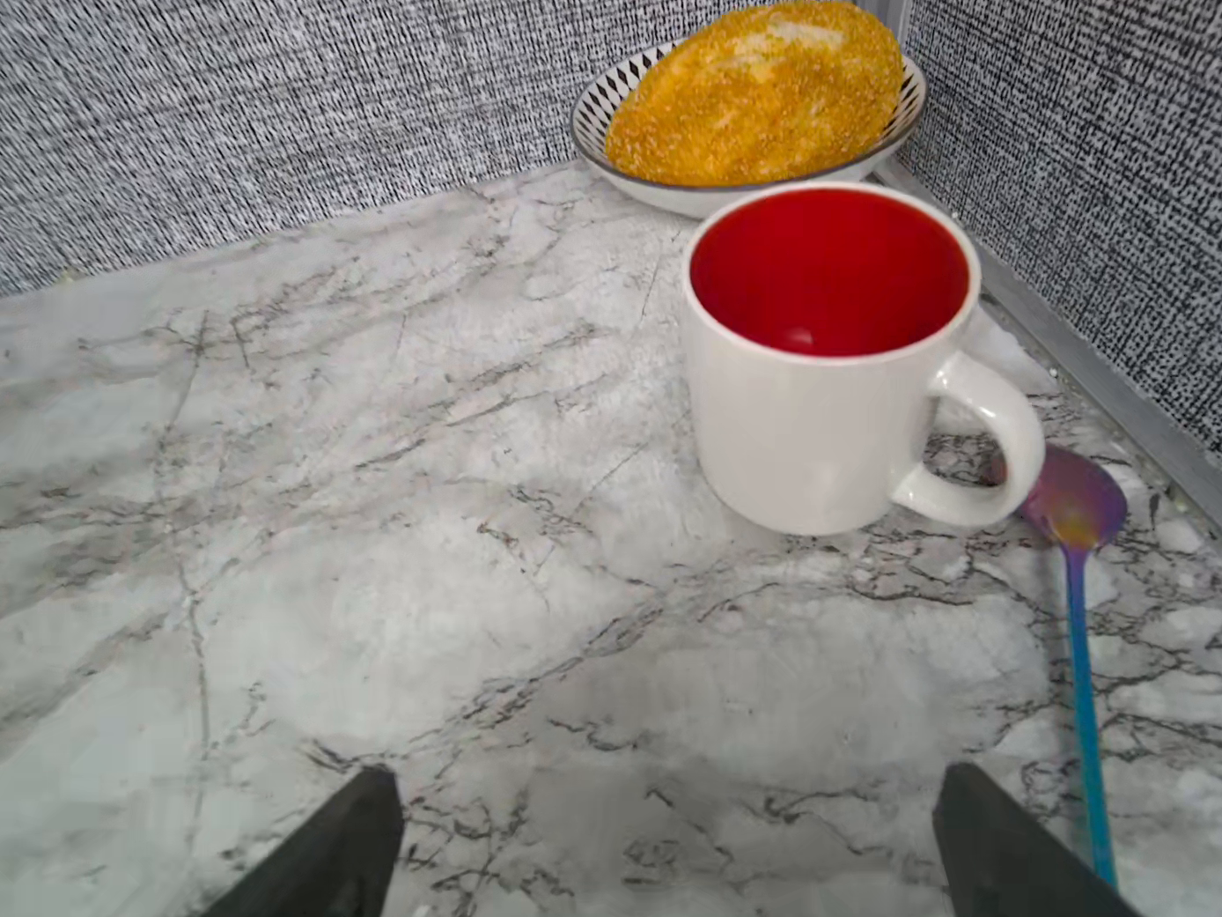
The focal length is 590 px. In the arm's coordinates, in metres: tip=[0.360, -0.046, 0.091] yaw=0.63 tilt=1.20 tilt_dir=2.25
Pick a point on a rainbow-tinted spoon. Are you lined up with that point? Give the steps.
Rainbow-tinted spoon: at (1075, 541)
Spot straight below the gripper: (705, 893)
Gap right in the picture ~ 0.118 m
Gap up in the picture ~ 0.082 m
Picture right, in the arm's axes = (cos(yaw), sin(yaw)) = (cos(0.63), sin(0.63)) = (0.808, 0.589)
Picture up, in the arm's axes = (-sin(yaw), cos(yaw)) = (-0.589, 0.808)
Move = gap right * picture right + gap up * picture up = 0.118 * (0.808, 0.589) + 0.082 * (-0.589, 0.808) = (0.047, 0.136) m
New position = tip + move = (0.360, -0.046) + (0.047, 0.136) = (0.407, 0.090) m
Distance to move = sqrt(0.047**2 + 0.136**2) = 0.144 m
Lined up (within 0.02 m)? 0.144 >= 0.02, so no
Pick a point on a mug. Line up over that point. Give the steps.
Mug: at (814, 366)
Spot straight below the gripper: (705, 893)
Gap right in the picture ~ 0.036 m
Gap up in the picture ~ 0.094 m
Picture right, in the arm's axes = (cos(yaw), sin(yaw)) = (cos(0.63), sin(0.63)) = (0.808, 0.589)
Picture up, in the arm's axes = (-sin(yaw), cos(yaw)) = (-0.589, 0.808)
Move = gap right * picture right + gap up * picture up = 0.036 * (0.808, 0.589) + 0.094 * (-0.589, 0.808) = (-0.026, 0.097) m
New position = tip + move = (0.360, -0.046) + (-0.026, 0.097) = (0.334, 0.051) m
Distance to move = sqrt((-0.026)**2 + 0.097**2) = 0.100 m
Lined up to begin with (within 0.02 m)? 0.100 >= 0.02, so no
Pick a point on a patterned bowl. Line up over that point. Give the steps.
Patterned bowl: at (591, 106)
Spot straight below the gripper: (705, 893)
Gap right in the picture ~ -0.060 m
Gap up in the picture ~ 0.395 m
Picture right, in the arm's axes = (cos(yaw), sin(yaw)) = (cos(0.63), sin(0.63)) = (0.808, 0.589)
Picture up, in the arm's axes = (-sin(yaw), cos(yaw)) = (-0.589, 0.808)
Move = gap right * picture right + gap up * picture up = -0.060 * (0.808, 0.589) + 0.395 * (-0.589, 0.808) = (-0.281, 0.284) m
New position = tip + move = (0.360, -0.046) + (-0.281, 0.284) = (0.079, 0.238) m
Distance to move = sqrt((-0.281)**2 + 0.284**2) = 0.400 m
Lined up to begin with (within 0.02 m)? 0.400 >= 0.02, so no
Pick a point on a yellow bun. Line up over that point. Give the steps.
Yellow bun: at (755, 94)
Spot straight below the gripper: (705, 893)
Gap right in the picture ~ 0.039 m
Gap up in the picture ~ 0.302 m
Picture right, in the arm's axes = (cos(yaw), sin(yaw)) = (cos(0.63), sin(0.63)) = (0.808, 0.589)
Picture up, in the arm's axes = (-sin(yaw), cos(yaw)) = (-0.589, 0.808)
Move = gap right * picture right + gap up * picture up = 0.039 * (0.808, 0.589) + 0.302 * (-0.589, 0.808) = (-0.146, 0.267) m
New position = tip + move = (0.360, -0.046) + (-0.146, 0.267) = (0.214, 0.221) m
Distance to move = sqrt((-0.146)**2 + 0.267**2) = 0.304 m
Lined up to begin with (within 0.02 m)? 0.304 >= 0.02, so no
